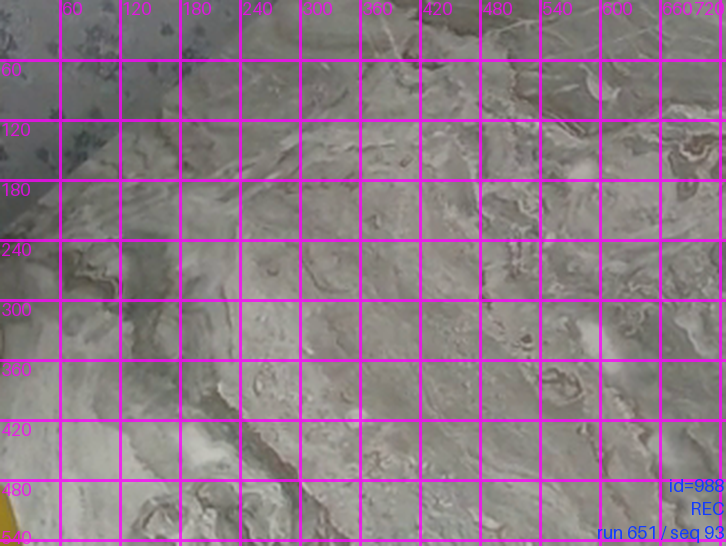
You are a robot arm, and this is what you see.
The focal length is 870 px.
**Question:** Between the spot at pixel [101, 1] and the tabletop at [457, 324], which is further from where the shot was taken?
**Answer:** the spot at pixel [101, 1]

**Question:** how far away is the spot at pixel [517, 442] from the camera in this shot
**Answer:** approx. 14in

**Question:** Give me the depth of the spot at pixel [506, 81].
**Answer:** approx. 21in

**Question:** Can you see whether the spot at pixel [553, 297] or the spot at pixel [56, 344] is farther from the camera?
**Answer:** the spot at pixel [56, 344]

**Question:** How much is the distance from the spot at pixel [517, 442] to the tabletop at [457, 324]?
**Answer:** approx. 3in

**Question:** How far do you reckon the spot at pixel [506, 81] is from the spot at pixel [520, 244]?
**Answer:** approx. 6in

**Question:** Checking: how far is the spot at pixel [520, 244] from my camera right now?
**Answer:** approx. 17in

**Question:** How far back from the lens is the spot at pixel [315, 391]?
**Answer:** approx. 17in

